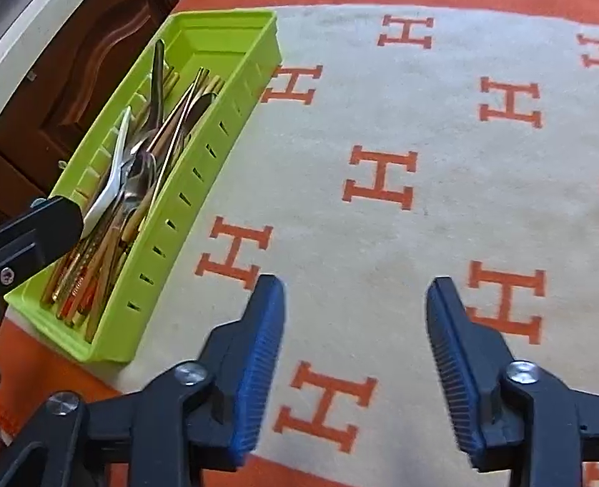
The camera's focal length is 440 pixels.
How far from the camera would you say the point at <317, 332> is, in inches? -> Around 10.1 in.
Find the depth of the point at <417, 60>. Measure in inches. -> Around 12.6 in.
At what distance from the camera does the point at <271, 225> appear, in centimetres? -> Around 29.6 cm.
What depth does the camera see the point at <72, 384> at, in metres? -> Around 0.289 m.
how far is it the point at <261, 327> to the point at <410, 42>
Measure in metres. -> Around 0.316 m.
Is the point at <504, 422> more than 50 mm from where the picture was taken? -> Yes.
